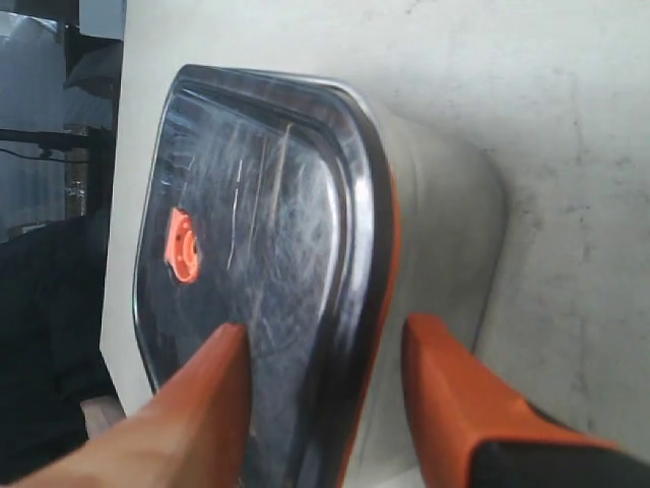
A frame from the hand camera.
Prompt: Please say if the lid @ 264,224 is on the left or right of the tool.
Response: left

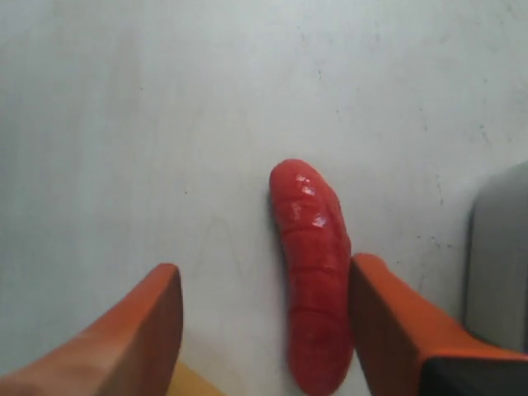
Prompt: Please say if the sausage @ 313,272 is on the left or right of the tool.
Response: right

